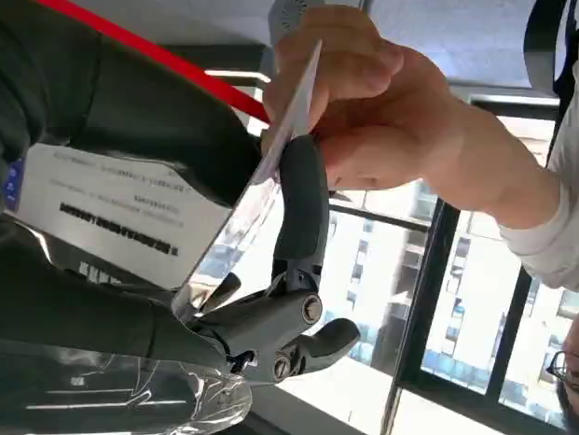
The spot at column 99, row 164 sits 12.8 feet from the camera.
The segment joining the spot at column 192, row 55 and the spot at column 205, row 59 has a length of 0.5 feet.
Looking at the spot at column 550, row 83 and the spot at column 205, row 59, the camera sits closer to the spot at column 550, row 83.
The z-distance from the camera to the spot at column 192, row 55 is 11.1 feet.
